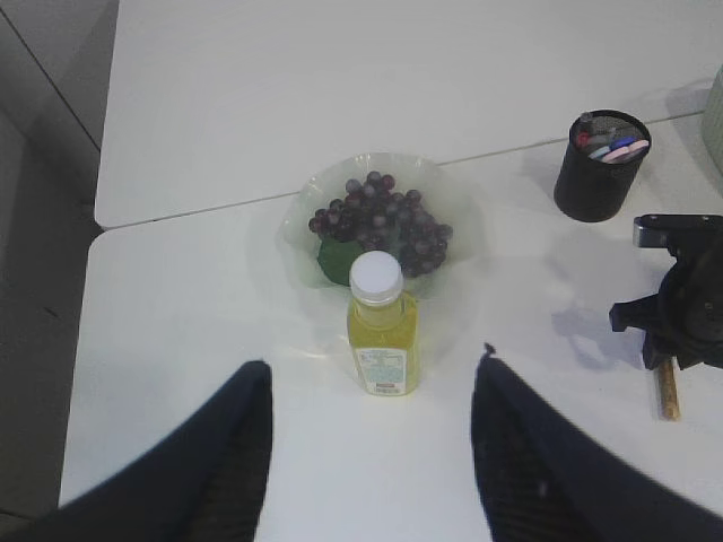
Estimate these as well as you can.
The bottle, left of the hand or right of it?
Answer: The bottle? right.
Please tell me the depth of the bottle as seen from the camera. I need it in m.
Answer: Its depth is about 0.46 m.
